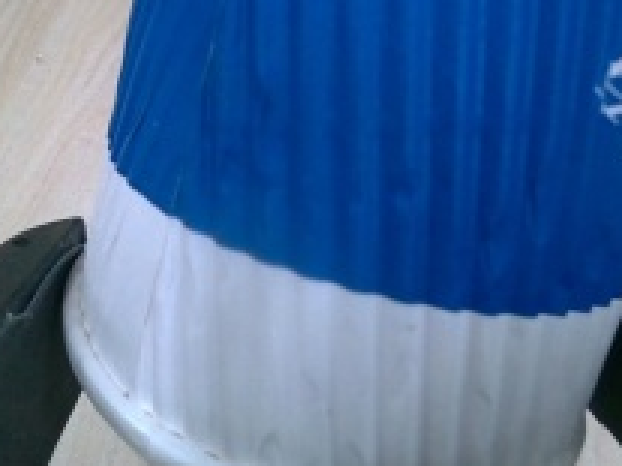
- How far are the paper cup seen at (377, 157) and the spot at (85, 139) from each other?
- Roughly 17.2 cm
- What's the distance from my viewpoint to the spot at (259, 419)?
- Roughly 6.5 cm
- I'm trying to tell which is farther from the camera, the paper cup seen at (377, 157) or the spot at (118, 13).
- The spot at (118, 13)
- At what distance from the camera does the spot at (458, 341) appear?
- Roughly 6.3 cm
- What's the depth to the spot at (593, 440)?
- Roughly 19.8 cm
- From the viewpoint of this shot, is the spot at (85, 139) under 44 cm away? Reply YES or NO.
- YES
